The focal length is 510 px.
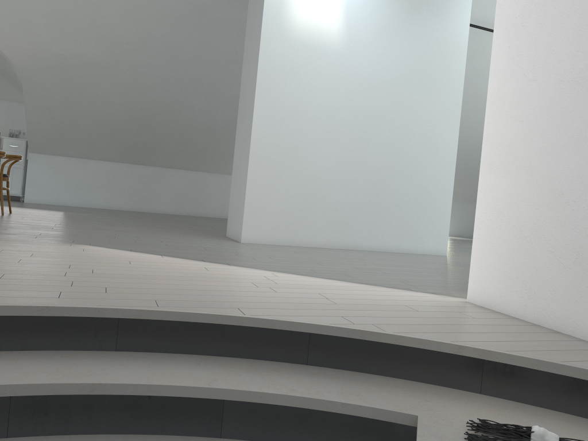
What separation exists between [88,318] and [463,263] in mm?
4450

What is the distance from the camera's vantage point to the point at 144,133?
9214 mm

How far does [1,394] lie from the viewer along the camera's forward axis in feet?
5.30

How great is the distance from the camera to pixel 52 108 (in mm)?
8453

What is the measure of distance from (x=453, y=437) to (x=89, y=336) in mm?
1391

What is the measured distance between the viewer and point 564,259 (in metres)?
2.43

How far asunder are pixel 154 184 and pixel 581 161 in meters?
8.68

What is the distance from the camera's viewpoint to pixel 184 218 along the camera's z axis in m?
9.10

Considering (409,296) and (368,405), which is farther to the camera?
(409,296)

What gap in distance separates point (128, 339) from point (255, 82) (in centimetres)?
389

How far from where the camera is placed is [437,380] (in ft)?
6.58

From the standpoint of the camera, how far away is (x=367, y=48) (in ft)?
19.2

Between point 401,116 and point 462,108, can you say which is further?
point 462,108

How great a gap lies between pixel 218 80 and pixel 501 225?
6444 mm

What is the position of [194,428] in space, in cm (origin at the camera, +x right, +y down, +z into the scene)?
(-34, 77, 176)

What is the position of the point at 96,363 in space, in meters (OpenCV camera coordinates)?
(-0.73, 0.59, 1.88)

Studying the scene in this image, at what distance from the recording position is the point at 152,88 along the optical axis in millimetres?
8372

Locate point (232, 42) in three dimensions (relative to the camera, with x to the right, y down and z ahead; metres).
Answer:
(-0.95, -2.50, 7.83)

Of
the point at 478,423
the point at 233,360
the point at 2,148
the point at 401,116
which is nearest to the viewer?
the point at 478,423

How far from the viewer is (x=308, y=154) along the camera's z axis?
566 centimetres

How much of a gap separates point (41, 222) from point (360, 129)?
145 inches

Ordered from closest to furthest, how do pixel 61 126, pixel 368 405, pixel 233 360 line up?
pixel 368 405 → pixel 233 360 → pixel 61 126

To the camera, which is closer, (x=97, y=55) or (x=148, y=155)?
(x=97, y=55)
